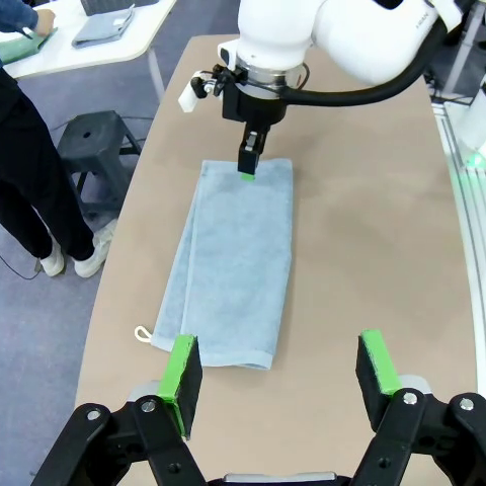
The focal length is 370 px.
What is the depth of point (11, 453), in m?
1.123
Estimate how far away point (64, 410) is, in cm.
123.5
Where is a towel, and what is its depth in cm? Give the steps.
Position in the image: (229, 265)
Edge pixels: (177, 249), (290, 270)
Apparent size = √((290 − 177)² + (270 − 249)²) = 115 px
Physical size ≈ 18.2 cm
Depth = focal length × physical size / apparent size = 370 × 18.2 / 115 = 58.6 cm
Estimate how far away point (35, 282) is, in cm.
147.9
